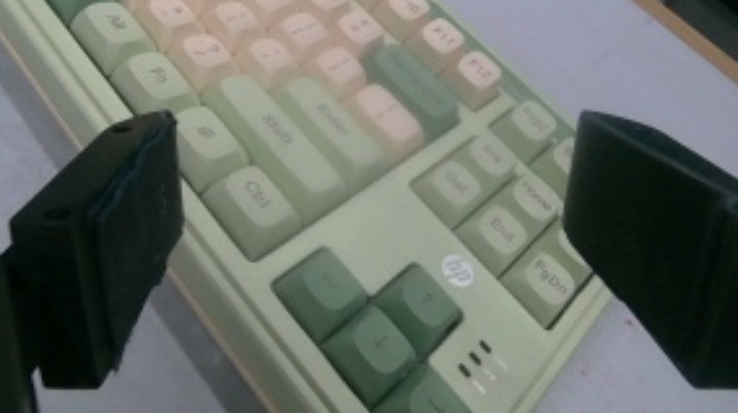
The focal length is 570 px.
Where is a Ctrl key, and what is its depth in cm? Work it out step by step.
Position in the image: (248, 203)
Edge pixels: (227, 177), (277, 244)
Apparent size = √((277 − 227)² + (244 − 177)²) = 84 px
Real size ≈ 2.2 cm
Distance = focal length × real size ÷ apparent size = 570 × 2.2 ÷ 84 = 14.9 cm
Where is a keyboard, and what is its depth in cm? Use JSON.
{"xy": [396, 294], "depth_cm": 14.7}
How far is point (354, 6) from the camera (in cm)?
21.9
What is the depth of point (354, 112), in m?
0.18
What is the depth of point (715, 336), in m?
0.07
